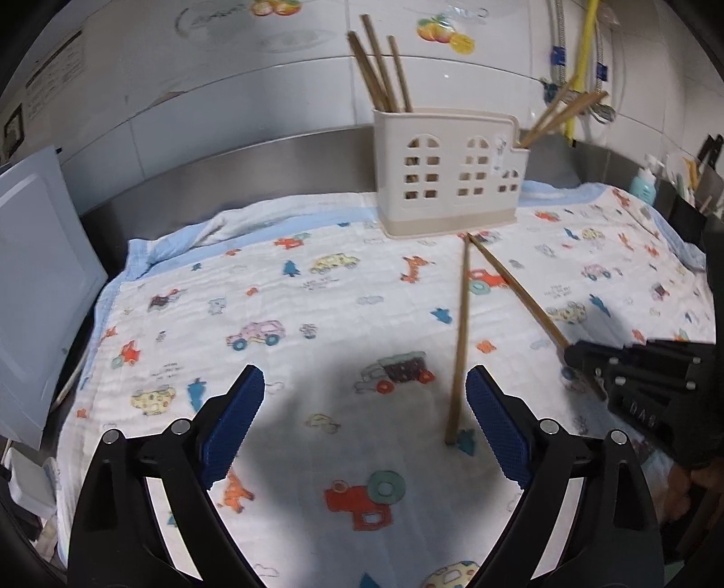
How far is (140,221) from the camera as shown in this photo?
0.31 m

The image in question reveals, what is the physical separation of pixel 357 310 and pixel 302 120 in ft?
0.92

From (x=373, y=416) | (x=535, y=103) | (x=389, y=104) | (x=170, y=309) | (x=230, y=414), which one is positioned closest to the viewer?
(x=230, y=414)

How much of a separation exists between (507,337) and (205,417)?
0.21 metres

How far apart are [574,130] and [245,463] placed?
755mm

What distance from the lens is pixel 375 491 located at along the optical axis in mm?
127

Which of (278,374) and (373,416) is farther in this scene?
(278,374)

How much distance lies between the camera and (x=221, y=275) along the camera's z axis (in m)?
0.28

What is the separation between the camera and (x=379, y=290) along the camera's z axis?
0.25 m

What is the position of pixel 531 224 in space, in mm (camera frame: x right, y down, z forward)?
(234, -97, 335)

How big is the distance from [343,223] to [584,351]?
300mm

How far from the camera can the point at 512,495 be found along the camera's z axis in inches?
4.45

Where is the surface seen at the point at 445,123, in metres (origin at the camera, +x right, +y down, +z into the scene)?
(0.078, -0.165, 0.228)

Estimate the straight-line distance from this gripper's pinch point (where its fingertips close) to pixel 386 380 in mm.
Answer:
60

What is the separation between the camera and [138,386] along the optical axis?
6.89 inches

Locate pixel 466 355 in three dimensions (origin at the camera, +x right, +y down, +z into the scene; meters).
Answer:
(0.075, 0.046, 0.193)

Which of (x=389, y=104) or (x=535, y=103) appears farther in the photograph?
(x=535, y=103)

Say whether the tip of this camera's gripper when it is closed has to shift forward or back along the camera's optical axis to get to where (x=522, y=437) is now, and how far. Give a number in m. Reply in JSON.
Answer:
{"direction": "back", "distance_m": 0.067}

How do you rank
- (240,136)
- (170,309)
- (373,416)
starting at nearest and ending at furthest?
(373,416)
(170,309)
(240,136)

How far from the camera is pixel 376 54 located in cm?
17.8

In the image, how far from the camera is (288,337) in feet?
0.71

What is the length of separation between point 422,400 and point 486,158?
25.6 centimetres

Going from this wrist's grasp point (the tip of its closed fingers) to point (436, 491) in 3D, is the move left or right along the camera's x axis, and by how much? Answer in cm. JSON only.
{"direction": "right", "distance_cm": 4.0}

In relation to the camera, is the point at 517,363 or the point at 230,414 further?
the point at 517,363

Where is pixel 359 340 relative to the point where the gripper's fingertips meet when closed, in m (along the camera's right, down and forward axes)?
(-0.004, 0.002, 0.080)

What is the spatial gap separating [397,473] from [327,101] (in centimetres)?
41.3

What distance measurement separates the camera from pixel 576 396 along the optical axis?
152mm
